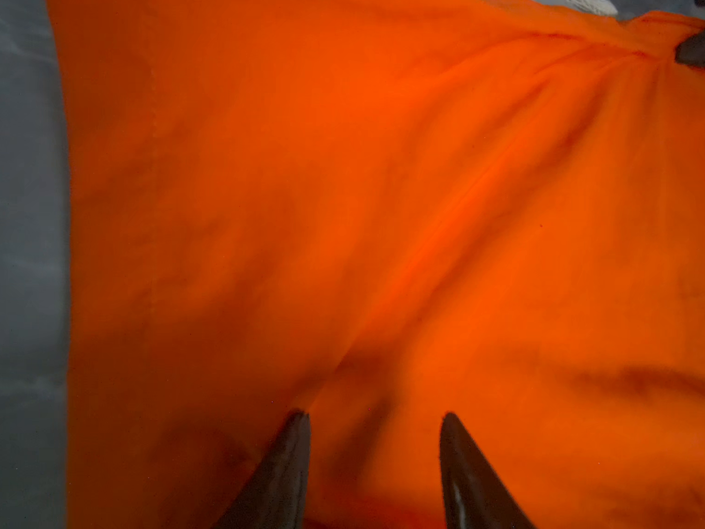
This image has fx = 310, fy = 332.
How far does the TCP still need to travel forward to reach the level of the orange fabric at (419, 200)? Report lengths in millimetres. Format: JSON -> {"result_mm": 56}
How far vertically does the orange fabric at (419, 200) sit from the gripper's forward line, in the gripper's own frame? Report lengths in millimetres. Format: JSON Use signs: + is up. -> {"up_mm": 51}
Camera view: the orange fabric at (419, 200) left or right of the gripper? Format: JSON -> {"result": "right"}
